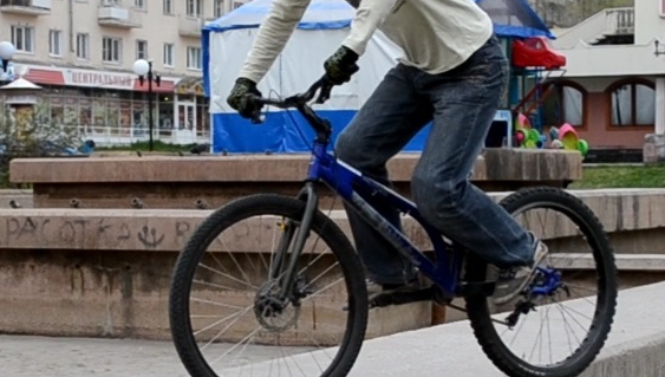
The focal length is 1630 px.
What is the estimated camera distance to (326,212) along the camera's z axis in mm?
5436

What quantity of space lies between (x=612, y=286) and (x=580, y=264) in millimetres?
146

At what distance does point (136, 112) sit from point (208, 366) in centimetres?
7410

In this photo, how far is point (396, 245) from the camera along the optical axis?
5416 mm

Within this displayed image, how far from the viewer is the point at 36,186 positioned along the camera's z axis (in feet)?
54.8

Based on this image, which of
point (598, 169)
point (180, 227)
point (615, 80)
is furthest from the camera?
point (615, 80)

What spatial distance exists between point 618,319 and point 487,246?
2.27 metres

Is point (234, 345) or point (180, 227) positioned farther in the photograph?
point (180, 227)

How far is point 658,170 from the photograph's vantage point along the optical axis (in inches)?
1914

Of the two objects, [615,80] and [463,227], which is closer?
[463,227]

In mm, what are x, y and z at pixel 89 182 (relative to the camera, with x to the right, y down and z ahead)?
(-2412, -59, 16130)

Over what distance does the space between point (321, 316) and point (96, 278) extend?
5.90 m

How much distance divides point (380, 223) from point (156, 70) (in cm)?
7505

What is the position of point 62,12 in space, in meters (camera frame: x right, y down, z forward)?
(-12.25, -7.97, 73.88)

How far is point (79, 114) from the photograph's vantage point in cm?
7014

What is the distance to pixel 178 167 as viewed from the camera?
15039mm

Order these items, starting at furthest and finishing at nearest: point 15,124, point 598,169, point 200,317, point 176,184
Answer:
point 598,169, point 15,124, point 176,184, point 200,317

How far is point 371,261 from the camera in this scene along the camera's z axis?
5.46 metres

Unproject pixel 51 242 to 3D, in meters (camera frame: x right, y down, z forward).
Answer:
(-1.87, 0.36, 10.79)

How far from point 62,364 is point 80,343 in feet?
3.75

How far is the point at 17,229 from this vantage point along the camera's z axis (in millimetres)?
10873

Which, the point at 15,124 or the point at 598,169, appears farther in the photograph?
the point at 598,169

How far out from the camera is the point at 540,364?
575 centimetres
